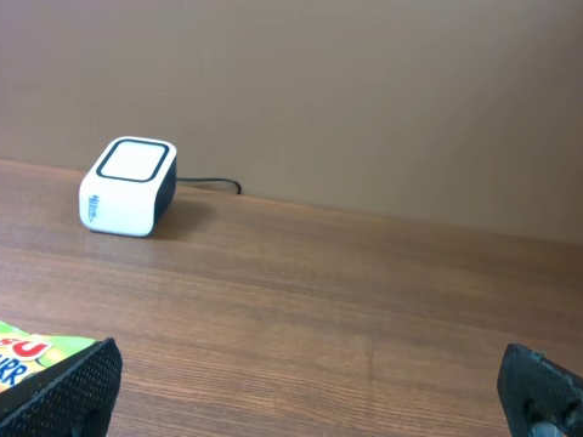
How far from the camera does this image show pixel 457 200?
61.7 centimetres

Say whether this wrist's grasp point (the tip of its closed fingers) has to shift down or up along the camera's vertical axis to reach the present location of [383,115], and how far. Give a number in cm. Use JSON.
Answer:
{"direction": "up", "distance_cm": 18.5}

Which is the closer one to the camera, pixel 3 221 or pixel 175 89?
pixel 3 221

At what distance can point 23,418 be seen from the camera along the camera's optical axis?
67 millimetres

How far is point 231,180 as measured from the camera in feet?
2.087

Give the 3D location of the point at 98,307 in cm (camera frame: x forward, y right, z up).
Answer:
(37.1, -17.7, -8.2)

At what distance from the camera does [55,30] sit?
1.842ft

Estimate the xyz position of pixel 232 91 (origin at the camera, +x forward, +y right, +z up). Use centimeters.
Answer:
(57.6, -8.5, 18.4)

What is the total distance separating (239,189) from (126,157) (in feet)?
0.610

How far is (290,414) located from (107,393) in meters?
0.229

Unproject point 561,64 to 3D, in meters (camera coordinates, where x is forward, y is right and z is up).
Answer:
(0.520, 0.373, 0.212)

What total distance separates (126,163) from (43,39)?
0.800 feet

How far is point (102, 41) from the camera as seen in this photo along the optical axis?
0.562 metres

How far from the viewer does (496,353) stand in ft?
1.227

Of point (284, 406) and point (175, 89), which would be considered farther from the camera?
point (175, 89)

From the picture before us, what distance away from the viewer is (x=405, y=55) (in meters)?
0.534

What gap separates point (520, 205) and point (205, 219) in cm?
48.8

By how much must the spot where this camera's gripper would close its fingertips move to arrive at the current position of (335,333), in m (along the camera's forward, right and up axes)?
(0.280, 0.038, -0.075)

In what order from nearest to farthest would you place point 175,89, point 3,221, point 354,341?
point 354,341 < point 3,221 < point 175,89

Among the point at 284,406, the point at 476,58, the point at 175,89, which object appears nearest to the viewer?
the point at 284,406

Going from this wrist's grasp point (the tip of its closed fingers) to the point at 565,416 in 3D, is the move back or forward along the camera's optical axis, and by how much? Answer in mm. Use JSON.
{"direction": "back", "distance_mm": 26}

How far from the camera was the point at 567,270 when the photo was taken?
0.546m

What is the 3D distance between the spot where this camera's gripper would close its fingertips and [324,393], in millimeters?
241

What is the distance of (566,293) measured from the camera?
0.491 metres

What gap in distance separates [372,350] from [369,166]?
32.1 cm

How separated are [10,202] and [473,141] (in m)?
0.648

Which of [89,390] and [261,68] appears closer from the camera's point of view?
[89,390]
